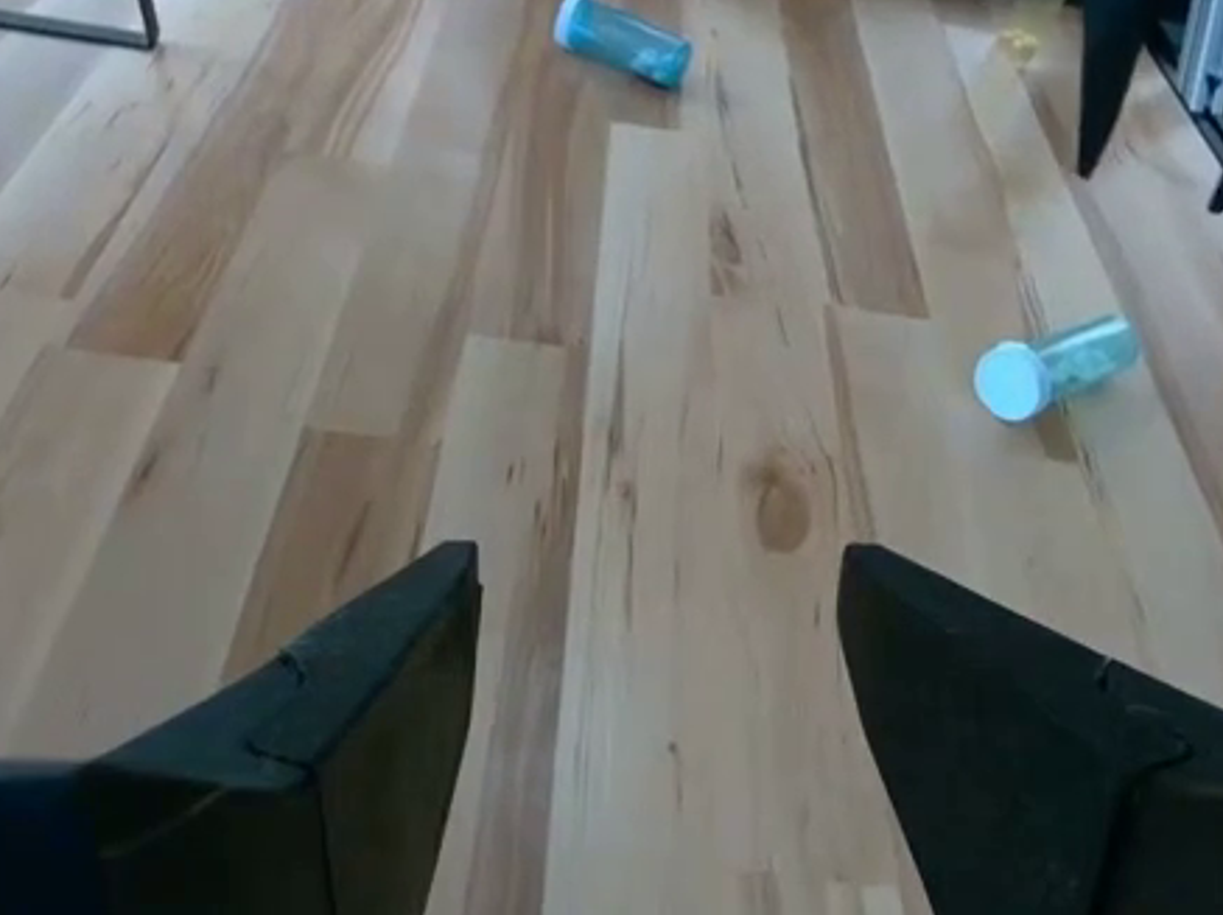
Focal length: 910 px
How far are the white cap seen at (x=1014, y=384) and the blue bottle seen at (x=603, y=32) from each other? Round it. Don't use digits.
=> Twenty-five centimetres.
what depth is the white cap seen at (x=1014, y=384) at
Round it. Don't use digits.
=> Thirty-two centimetres.
In this image, is the white cap seen at (x=1014, y=384) narrower than 1 centimetre? Answer yes or no.
=> No.
At what distance from the camera does the blue bottle seen at (x=603, y=32) appear? Round it. Don't use digits.
=> Forty-three centimetres.
